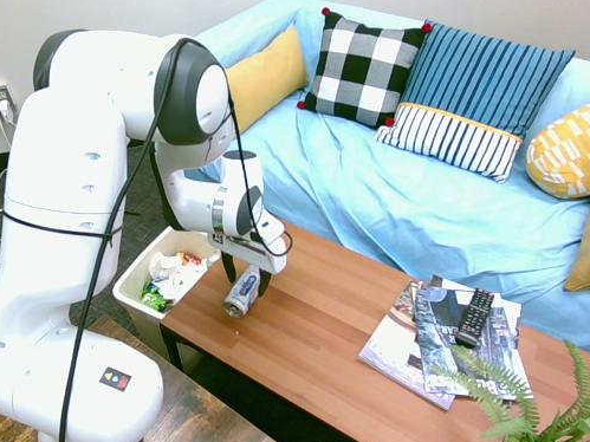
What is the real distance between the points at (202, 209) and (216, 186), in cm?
5.4
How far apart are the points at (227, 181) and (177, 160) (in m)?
0.178
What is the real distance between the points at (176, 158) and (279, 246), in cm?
34.9
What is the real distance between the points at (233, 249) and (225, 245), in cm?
2.5
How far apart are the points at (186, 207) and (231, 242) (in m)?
0.213
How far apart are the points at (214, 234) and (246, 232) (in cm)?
21.2
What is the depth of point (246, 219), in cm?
85.3
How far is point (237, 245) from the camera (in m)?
1.041
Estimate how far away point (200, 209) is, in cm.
86.0
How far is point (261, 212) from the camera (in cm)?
90.6
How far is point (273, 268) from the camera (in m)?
0.997
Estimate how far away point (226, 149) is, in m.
0.675
